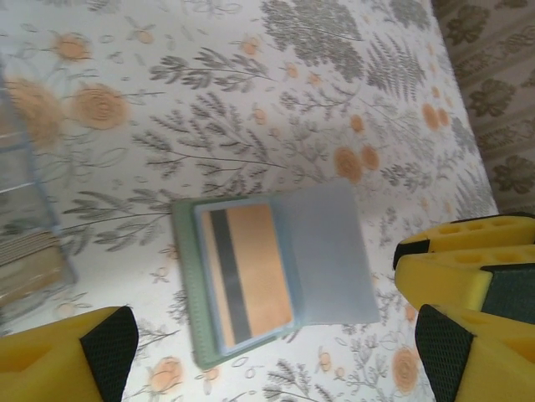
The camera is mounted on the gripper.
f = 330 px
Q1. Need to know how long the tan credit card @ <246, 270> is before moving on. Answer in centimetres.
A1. It measures roughly 9.1 centimetres.

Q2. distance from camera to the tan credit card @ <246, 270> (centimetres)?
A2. The camera is 22.8 centimetres from the tan credit card @ <246, 270>.

